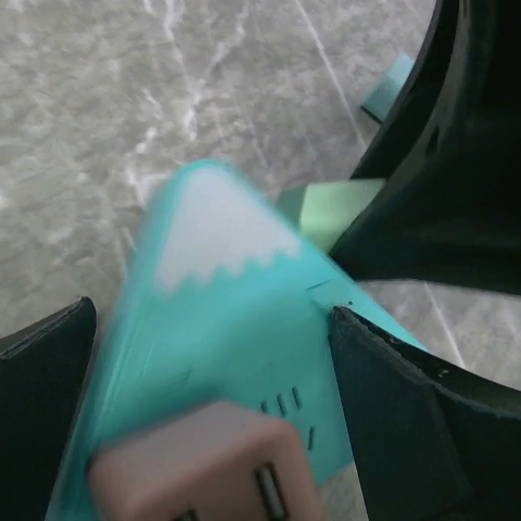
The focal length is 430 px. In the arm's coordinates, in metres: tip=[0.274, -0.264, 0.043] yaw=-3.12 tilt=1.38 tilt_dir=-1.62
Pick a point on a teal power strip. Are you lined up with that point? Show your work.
Teal power strip: at (230, 295)
Going straight down, the gripper lands at: (210, 313)
Gap right in the image ≈ 0.001 m
Gap up in the image ≈ 0.001 m
Image right, in the arm's axes = (cos(yaw), sin(yaw)) = (cos(-3.12), sin(-3.12)) = (-1.000, -0.022)
Image up, in the arm's axes = (-sin(yaw), cos(yaw)) = (0.022, -1.000)
Move = gap right * image right + gap up * image up = 0.001 * (-1.000, -0.022) + 0.001 * (0.022, -1.000) = (-0.001, -0.001) m
Target = tip + move = (0.274, -0.264) + (-0.001, -0.001) = (0.273, -0.265) m
Length of the move = sqrt((-0.001)^2 + (-0.001)^2) = 0.001 m
Lined up (within 0.02 m)? 0.001 < 0.02, so yes
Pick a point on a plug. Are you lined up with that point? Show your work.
Plug: at (225, 461)
Going straight down, the gripper lands at: (210, 313)
Gap right in the image ≈ -0.009 m (as if seen from straight overhead; perspective puts the point's pixel right of the landing spot)
Gap up in the image ≈ -0.050 m
Image right, in the arm's axes = (cos(yaw), sin(yaw)) = (cos(-3.12), sin(-3.12)) = (-1.000, -0.022)
Image up, in the arm's axes = (-sin(yaw), cos(yaw)) = (0.022, -1.000)
Move = gap right * image right + gap up * image up = -0.009 * (-1.000, -0.022) + (-0.050) * (0.022, -1.000) = (0.008, 0.050) m
Target = tip + move = (0.274, -0.264) + (0.008, 0.050) = (0.282, -0.214) m
Length of the move = sqrt(0.008^2 + 0.050^2) = 0.051 m
Lined up (within 0.02 m)? 0.051 >= 0.02, so no
